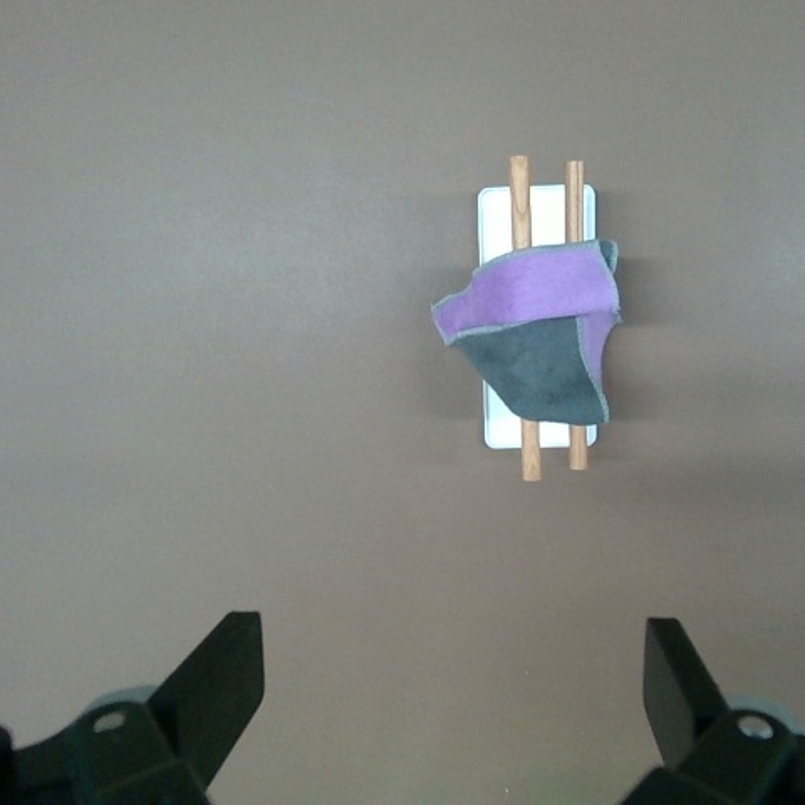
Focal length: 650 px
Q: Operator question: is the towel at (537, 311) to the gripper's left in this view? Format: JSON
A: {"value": false}
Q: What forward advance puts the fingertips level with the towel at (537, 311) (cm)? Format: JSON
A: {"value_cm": 31.6}
